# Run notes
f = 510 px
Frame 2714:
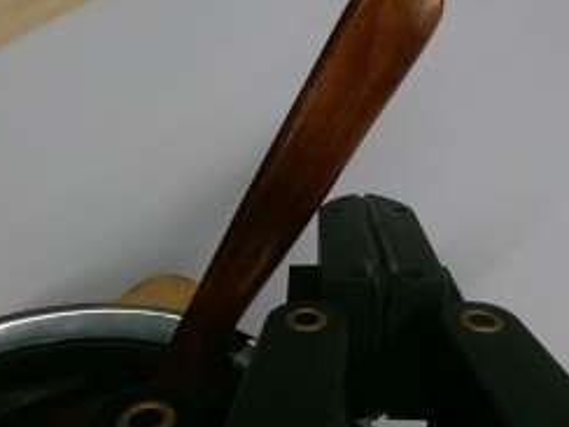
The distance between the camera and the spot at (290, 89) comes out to 192 mm.
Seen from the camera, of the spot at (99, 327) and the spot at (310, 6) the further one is the spot at (310, 6).
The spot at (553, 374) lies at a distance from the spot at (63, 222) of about 149 mm.
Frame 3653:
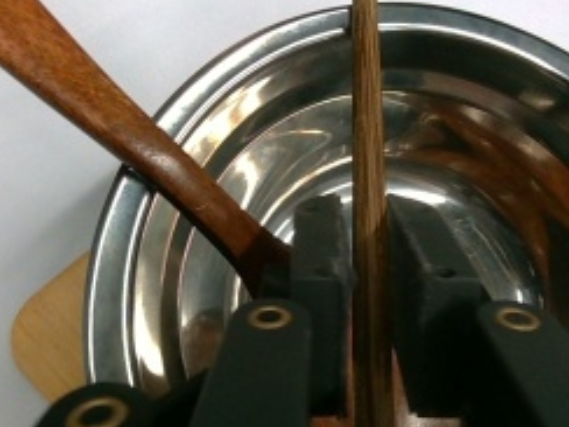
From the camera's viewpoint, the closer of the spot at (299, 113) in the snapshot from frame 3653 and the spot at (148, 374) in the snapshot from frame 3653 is the spot at (148, 374) in the snapshot from frame 3653.
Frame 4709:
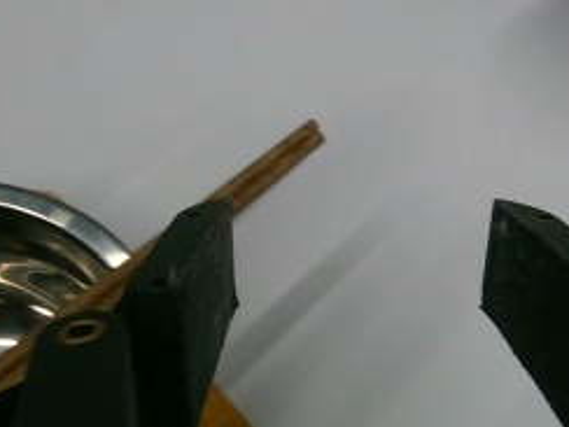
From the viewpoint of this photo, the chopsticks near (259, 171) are 211 mm away.
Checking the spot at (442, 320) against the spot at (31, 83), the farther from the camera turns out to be the spot at (31, 83).
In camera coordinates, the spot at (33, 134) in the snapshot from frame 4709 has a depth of 220 mm.
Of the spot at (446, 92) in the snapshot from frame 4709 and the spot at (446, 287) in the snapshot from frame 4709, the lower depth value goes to the spot at (446, 287) in the snapshot from frame 4709.
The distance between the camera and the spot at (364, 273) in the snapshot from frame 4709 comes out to 196 mm.
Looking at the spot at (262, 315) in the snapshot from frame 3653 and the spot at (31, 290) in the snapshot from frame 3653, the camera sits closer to the spot at (262, 315) in the snapshot from frame 3653.
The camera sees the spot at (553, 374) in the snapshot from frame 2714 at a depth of 59 mm.
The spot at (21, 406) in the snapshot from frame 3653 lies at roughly 132 mm from the camera.
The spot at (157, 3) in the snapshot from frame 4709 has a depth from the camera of 256 mm.
